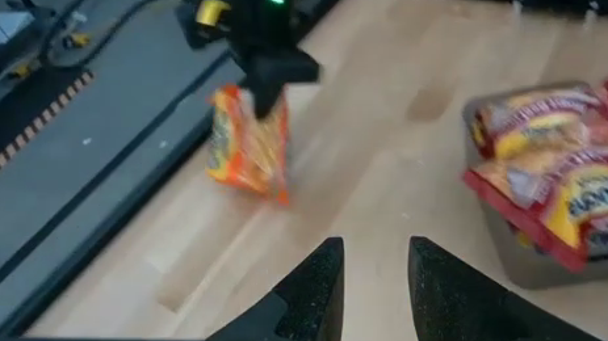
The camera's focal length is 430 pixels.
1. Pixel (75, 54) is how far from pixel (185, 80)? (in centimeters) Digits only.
95
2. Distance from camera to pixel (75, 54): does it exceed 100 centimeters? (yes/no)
Yes
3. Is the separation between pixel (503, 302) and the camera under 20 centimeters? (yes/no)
Yes
